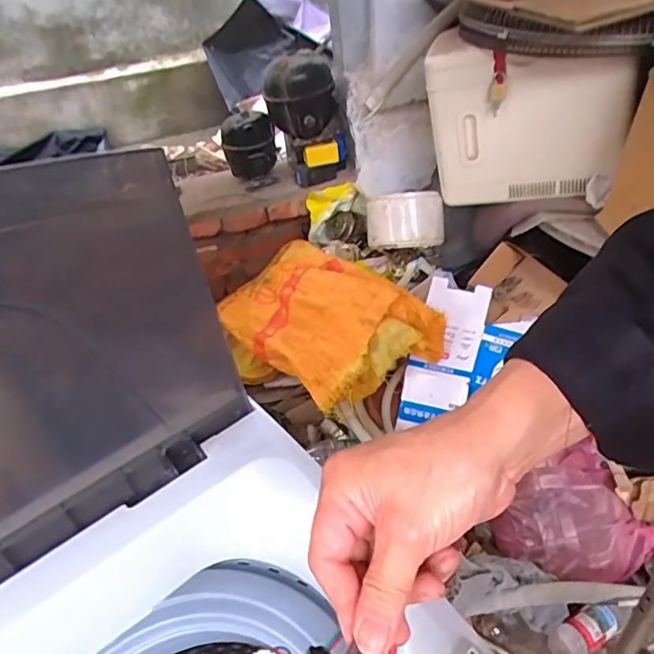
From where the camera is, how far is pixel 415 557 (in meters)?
0.26

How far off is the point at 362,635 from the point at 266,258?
130.6cm

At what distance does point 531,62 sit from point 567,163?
21.9 centimetres

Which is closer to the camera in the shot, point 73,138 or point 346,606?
point 346,606

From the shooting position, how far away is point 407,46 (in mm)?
1311

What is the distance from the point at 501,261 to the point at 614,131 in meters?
0.33

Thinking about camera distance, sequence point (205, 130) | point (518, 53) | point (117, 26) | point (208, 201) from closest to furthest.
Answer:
point (518, 53), point (208, 201), point (117, 26), point (205, 130)

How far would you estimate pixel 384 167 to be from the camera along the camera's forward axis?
1352 millimetres

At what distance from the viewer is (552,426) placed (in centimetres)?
28.6

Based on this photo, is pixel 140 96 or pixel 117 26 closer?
pixel 117 26

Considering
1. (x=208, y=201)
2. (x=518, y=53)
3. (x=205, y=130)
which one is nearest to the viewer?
(x=518, y=53)

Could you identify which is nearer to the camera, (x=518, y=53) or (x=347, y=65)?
(x=518, y=53)

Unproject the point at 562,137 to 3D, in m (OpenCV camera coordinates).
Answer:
(0.488, -0.391, 1.115)

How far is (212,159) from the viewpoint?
2301 millimetres

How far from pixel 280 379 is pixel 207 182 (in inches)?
20.72

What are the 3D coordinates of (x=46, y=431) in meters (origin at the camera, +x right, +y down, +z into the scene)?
(-0.710, 0.265, 1.363)

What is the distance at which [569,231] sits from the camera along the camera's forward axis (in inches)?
43.63

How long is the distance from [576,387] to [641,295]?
6.6 centimetres

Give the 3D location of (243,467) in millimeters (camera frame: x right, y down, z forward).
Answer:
(-76, 128, 491)

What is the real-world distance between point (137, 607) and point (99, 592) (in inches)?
1.70

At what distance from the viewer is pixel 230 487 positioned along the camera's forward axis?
491 mm

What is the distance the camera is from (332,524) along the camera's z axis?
281mm

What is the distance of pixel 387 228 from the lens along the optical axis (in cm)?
125.5
